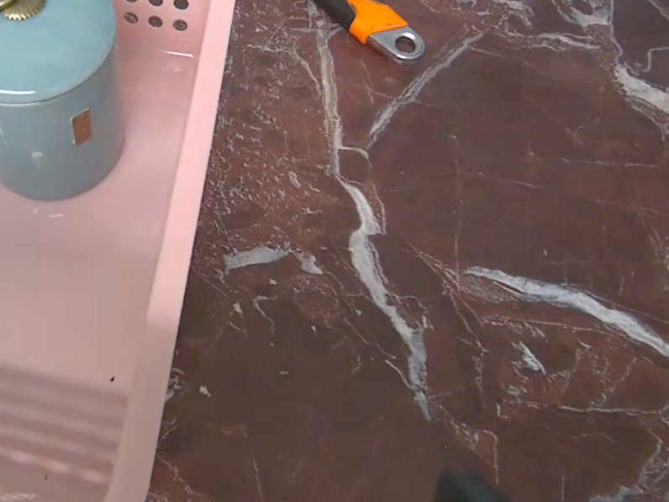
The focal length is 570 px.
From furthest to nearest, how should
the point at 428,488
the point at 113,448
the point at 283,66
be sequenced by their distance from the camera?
the point at 283,66
the point at 428,488
the point at 113,448

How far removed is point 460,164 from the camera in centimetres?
35.0

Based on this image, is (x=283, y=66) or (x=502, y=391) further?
(x=283, y=66)

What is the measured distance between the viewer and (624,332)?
334 mm

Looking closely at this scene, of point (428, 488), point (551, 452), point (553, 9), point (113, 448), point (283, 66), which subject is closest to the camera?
point (113, 448)

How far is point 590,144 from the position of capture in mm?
379

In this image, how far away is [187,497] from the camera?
242 mm

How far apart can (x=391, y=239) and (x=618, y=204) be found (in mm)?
130

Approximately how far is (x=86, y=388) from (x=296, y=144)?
167mm

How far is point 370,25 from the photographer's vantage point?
0.36 metres

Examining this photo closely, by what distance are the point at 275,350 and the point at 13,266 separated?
0.13 metres

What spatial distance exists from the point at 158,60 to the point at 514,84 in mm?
217

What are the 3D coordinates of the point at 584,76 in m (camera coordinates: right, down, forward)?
(0.145, -0.103, 0.401)

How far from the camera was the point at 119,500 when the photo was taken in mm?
161

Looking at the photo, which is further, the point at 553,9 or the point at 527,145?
the point at 553,9

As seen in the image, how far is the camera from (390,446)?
27.7 centimetres

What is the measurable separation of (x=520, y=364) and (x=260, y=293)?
0.405 ft

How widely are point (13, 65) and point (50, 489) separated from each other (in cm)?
16.4

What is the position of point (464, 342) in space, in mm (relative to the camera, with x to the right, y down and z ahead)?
(56, 39, 307)

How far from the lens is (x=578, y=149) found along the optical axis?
1.233 feet

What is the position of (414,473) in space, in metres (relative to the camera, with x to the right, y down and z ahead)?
(0.029, 0.087, 0.276)

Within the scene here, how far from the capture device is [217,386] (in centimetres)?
26.2

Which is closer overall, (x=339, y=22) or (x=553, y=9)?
(x=339, y=22)
